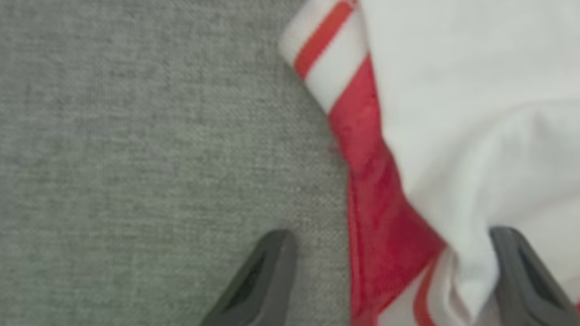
Judging by eye, the spot at 444,292 is 83 mm from the camera.
The spot at 72,224 is at a depth of 104 mm.
The spot at 103,155 sits 106 mm from the camera.
The estimated depth of the spot at 446,30 from the camera is 96 mm.
